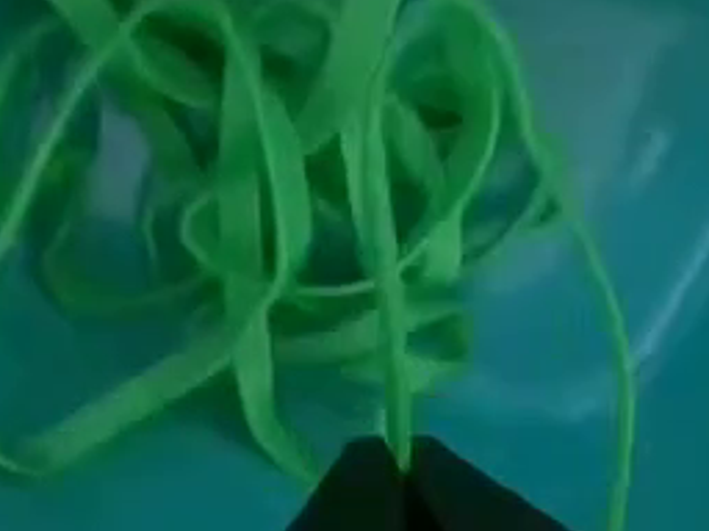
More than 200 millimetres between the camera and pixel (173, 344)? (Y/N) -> N.
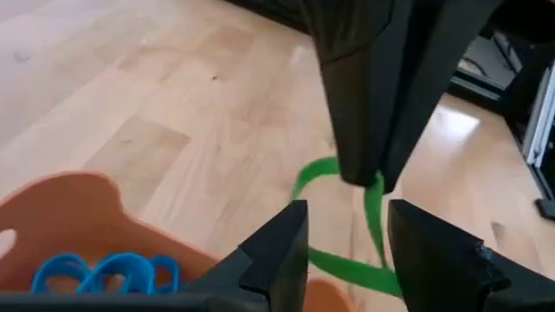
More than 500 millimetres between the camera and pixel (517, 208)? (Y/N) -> N.
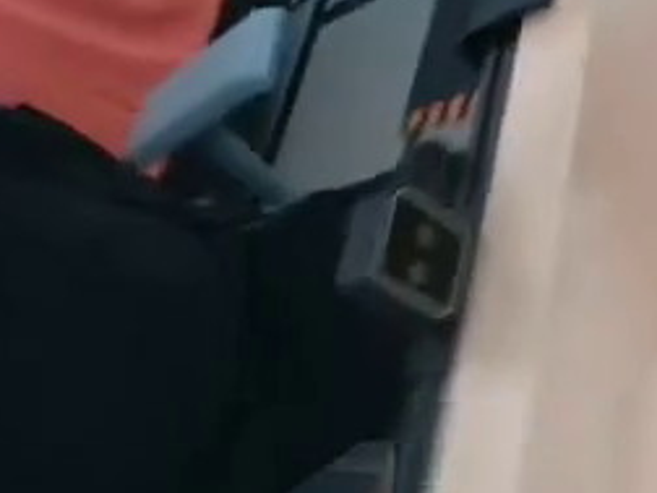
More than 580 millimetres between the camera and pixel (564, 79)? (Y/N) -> N.
